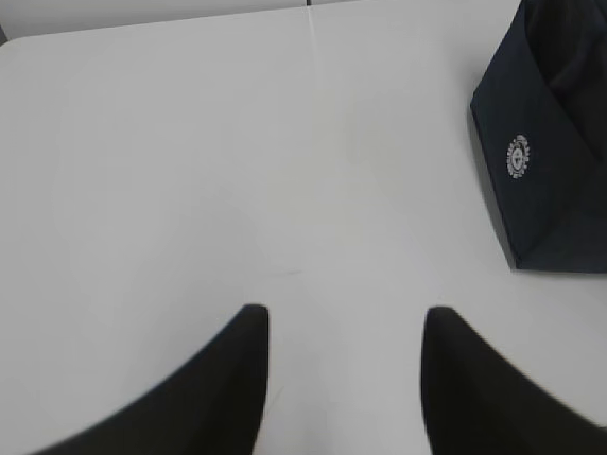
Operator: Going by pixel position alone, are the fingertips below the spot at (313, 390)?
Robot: no
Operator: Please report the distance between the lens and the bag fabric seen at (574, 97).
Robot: 35.8 cm
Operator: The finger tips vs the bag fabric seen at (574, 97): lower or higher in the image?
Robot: lower
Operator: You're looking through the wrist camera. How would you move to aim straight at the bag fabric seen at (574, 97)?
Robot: 15.9 cm right; 0.7 cm up
